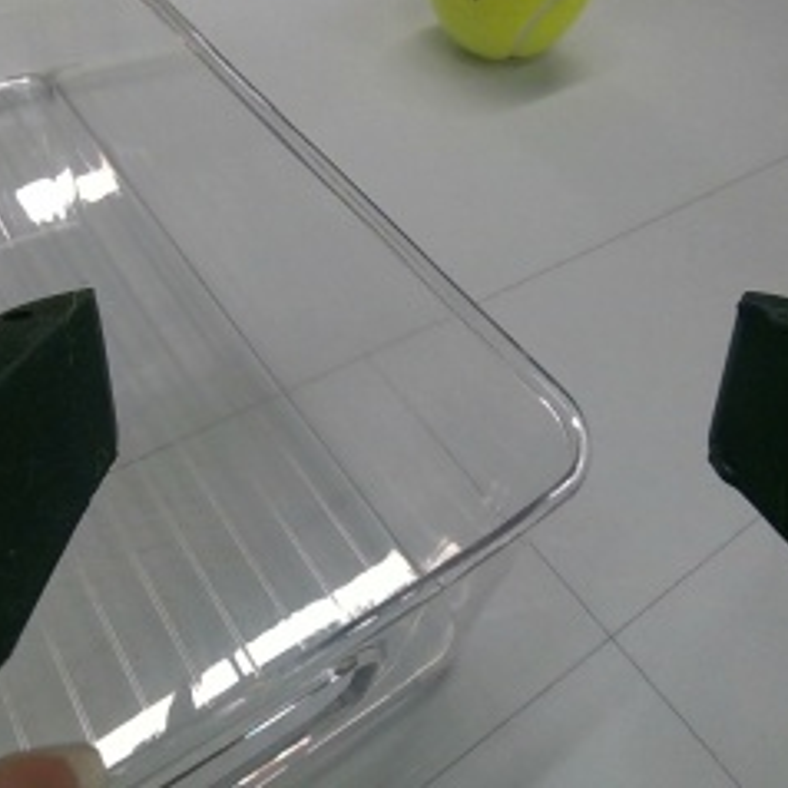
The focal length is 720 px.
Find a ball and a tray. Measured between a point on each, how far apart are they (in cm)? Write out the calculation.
Ball: pixel (501, 24), depth ≈ 27.2 cm
Tray: pixel (355, 442), depth ≈ 16.4 cm
Offset in the image plane ≈ 16.0 cm
Depth offset = 27.2 - 16.4 = 10.8 cm
Distance = sqrt(offset in the image plane^2 + depth offset^2) = sqrt(16.0^2 + 10.8^2) = 19.3 cm
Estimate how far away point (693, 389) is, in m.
0.189
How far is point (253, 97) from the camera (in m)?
0.254
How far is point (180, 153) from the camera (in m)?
0.228
